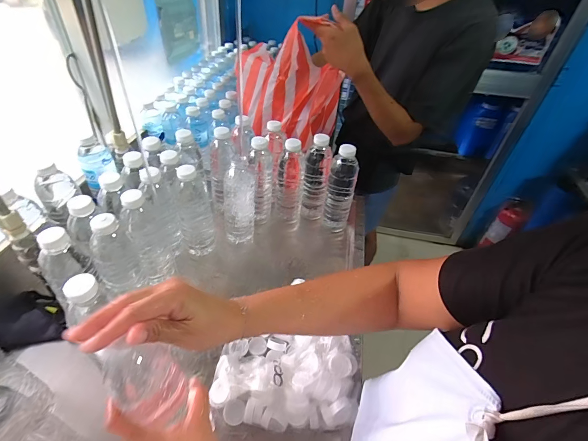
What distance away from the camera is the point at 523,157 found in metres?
1.674

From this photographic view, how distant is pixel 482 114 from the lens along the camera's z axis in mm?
2259

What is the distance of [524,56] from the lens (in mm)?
1276

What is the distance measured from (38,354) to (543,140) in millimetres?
2070

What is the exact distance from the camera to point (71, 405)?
440mm

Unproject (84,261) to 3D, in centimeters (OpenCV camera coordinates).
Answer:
(-29.6, 5.7, 43.2)

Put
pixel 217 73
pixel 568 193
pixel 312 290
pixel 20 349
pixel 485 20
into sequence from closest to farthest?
pixel 312 290
pixel 20 349
pixel 485 20
pixel 217 73
pixel 568 193

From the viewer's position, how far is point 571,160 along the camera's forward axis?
4.637 feet

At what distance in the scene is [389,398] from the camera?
323 millimetres

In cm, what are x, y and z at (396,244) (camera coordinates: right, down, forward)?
(63.9, 14.5, 197.9)

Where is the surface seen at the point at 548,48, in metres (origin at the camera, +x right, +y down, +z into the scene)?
(1.013, -0.689, 1.261)

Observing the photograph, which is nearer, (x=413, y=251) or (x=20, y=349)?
(x=20, y=349)

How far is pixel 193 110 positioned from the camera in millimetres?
771

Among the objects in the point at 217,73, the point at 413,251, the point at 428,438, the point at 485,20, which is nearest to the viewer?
the point at 428,438

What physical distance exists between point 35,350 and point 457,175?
108.40 inches

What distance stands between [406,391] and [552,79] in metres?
1.632

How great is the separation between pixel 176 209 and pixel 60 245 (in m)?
0.198

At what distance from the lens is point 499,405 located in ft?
0.703

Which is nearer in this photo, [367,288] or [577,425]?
[577,425]

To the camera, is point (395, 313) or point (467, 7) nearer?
point (395, 313)

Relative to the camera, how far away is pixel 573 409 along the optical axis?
18.0cm

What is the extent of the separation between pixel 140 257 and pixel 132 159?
0.173m

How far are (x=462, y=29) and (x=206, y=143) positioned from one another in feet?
2.165
